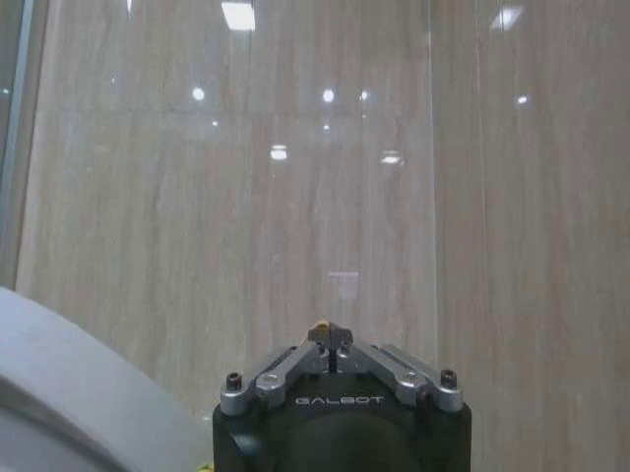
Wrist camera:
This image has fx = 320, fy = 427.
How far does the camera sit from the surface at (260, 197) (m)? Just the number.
0.765
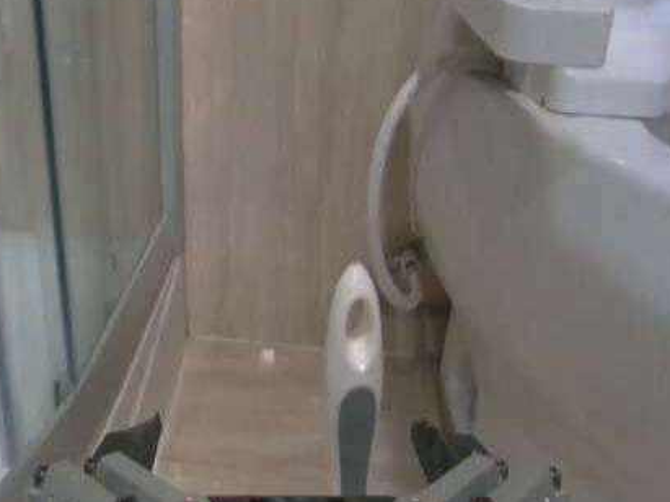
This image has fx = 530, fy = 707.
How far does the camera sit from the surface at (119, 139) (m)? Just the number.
0.710
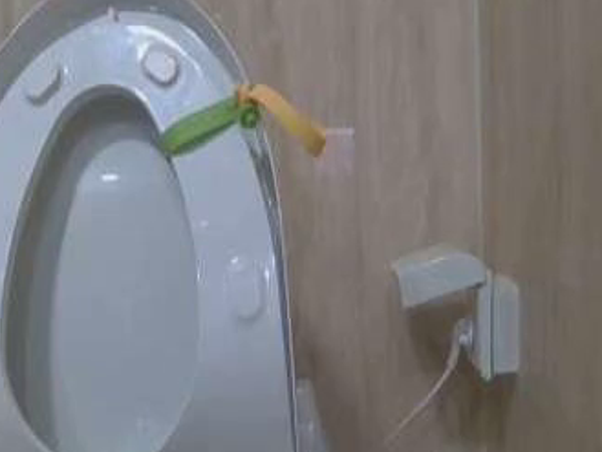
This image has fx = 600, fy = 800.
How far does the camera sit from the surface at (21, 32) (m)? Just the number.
0.652
